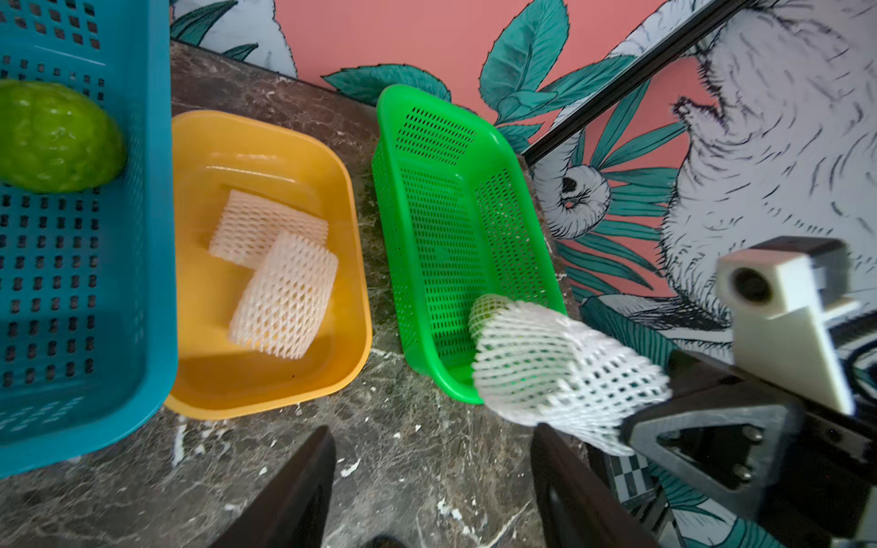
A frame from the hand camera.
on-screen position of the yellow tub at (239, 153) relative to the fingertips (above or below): above
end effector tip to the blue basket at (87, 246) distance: 31.0 centimetres
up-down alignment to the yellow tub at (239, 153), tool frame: 4.2 centimetres up
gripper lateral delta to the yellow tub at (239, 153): 19.5 centimetres left
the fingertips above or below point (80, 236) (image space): below
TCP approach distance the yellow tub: 26.7 centimetres
